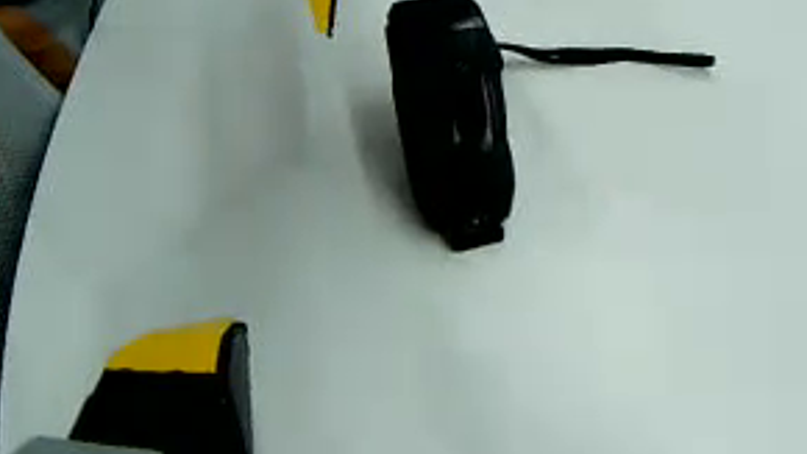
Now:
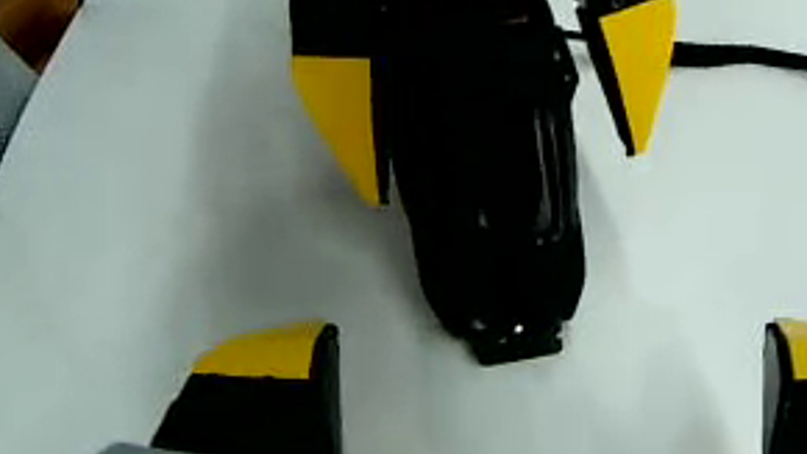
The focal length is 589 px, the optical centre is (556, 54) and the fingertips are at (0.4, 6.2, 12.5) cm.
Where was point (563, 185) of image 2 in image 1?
[500, 124]
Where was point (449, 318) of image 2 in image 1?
[430, 215]
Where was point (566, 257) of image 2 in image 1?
[504, 169]
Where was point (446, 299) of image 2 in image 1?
[429, 209]
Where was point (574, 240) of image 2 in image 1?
[508, 162]
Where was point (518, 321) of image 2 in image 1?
[476, 215]
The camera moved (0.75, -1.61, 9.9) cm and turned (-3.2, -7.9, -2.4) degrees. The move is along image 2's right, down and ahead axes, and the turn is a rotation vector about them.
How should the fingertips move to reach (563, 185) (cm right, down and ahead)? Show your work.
Match in image 1: (500, 124)
Lens distortion: small
Without the rotation = (500, 124) rotated by (3.2, 7.9, 2.4) degrees = (579, 90)
Shift in y = 90 − 185 = -95 px
Pixels from centre = 90 − 54 = 36 px
Depth = (focal length × move down − pixels from centre × move ahead) / shift = (589 × (-1.61) − 36 × 9.9) / (-95) = (-948.29 − 356.4) / (-95) = -1304.69 / (-95) = 13.7 cm
Right of the camera = (x − centre x) × depth / focal length = (563 − 556) × 13.7 / 589 = 0.2 cm
Down from the camera = (y − centre y) × depth / focal length = (185 − 54) × 13.7 / 589 = 3.0 cm
Offset = (right, down, depth) − fingertips = (0.2, 3.0, 13.7) − (0.4, 6.2, 12.5) = (-0.2, -3.2, 1.2) cm
Between the fingers? no
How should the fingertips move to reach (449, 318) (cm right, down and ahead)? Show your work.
Match in image 1: (430, 215)
Lens distortion: too large to triangulate
Depth by eye ≈ 14.6 cm
Right of the camera ≈ -2.9 cm
Down from the camera ≈ 7.1 cm
Offset = (right, down, depth) − fingertips = (-2.9, 7.1, 14.6) − (0.4, 6.2, 12.5) = (-3.3, 0.9, 2.1) cm
Between the fingers? no
